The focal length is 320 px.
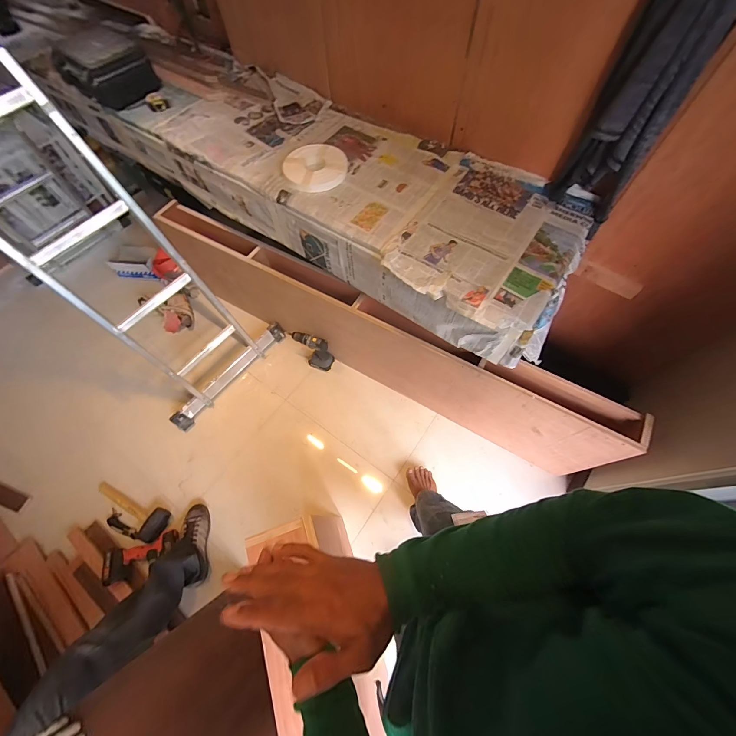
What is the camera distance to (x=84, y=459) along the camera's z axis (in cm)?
137.3

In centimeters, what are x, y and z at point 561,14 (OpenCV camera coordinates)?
(39.0, -71.1, 65.0)

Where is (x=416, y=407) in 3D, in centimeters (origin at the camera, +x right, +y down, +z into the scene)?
(21.2, 17.4, 141.6)

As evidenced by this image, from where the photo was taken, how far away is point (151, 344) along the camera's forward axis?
156.3cm

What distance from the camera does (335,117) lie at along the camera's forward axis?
106.8cm

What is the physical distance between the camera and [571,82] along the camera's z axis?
710mm

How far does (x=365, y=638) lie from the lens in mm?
312

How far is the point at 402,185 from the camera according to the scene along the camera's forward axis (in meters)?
0.92

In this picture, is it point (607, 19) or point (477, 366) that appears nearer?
point (607, 19)

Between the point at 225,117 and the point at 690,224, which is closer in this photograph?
the point at 690,224

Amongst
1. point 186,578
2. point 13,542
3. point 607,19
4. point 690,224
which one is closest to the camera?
point 607,19

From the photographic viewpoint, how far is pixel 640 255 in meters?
0.94

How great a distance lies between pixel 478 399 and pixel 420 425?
13.25 inches

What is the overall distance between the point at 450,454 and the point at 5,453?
1922 millimetres

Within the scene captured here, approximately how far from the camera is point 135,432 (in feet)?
4.62

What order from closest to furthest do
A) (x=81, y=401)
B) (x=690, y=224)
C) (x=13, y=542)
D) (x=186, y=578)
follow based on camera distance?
1. (x=690, y=224)
2. (x=186, y=578)
3. (x=13, y=542)
4. (x=81, y=401)

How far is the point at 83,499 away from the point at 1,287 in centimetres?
113.6

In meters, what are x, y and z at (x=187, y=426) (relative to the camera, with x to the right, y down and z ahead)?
(-0.778, 0.252, 1.394)

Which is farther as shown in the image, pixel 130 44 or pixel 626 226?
pixel 130 44

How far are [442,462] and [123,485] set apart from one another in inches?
51.15

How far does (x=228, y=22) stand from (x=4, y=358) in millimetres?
1734

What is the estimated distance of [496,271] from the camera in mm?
791

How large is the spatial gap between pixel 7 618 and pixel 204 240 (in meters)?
1.49
